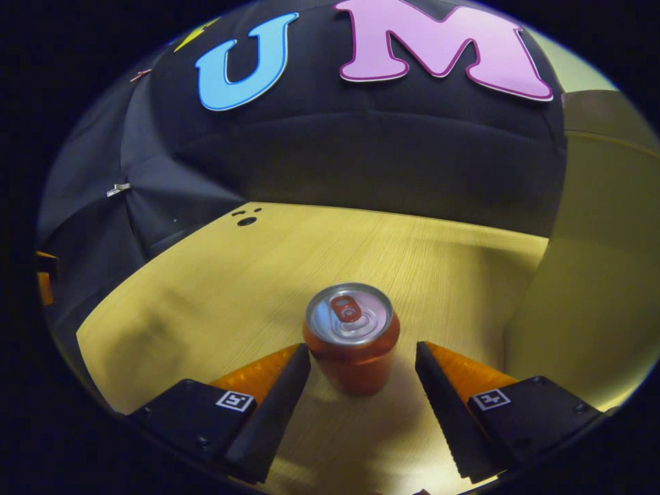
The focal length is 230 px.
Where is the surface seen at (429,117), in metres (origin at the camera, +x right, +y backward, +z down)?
(0.153, -0.278, -0.248)

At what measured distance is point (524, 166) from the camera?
0.805 ft

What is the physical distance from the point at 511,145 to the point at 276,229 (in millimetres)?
514

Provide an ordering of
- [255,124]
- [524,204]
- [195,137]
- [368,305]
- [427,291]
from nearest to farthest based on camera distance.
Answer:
[368,305] → [427,291] → [524,204] → [255,124] → [195,137]

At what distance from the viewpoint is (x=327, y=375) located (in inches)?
5.09

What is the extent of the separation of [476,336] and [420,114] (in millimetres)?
382

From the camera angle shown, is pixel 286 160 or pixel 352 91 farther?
pixel 286 160

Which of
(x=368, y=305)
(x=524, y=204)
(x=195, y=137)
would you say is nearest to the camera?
(x=368, y=305)

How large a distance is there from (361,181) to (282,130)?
8.77 inches

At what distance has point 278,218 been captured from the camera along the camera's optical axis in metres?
0.55

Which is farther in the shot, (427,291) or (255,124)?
(255,124)

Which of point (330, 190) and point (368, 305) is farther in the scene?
point (330, 190)

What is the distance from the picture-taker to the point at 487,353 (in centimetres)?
16.7

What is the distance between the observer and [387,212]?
50.3 centimetres

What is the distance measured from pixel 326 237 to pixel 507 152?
1.276ft

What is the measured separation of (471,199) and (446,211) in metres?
0.07

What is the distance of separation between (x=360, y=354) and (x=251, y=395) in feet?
0.20

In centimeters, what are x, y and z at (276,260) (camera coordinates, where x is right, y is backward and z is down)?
(-9.5, -38.4, 2.6)

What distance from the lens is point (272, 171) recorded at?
1.768 feet

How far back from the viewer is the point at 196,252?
44.5cm

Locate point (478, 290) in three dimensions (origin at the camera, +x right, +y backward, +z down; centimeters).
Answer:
(20.7, -25.4, 6.9)

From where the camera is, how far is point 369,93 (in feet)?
0.93

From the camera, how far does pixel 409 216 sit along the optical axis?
1.563 ft
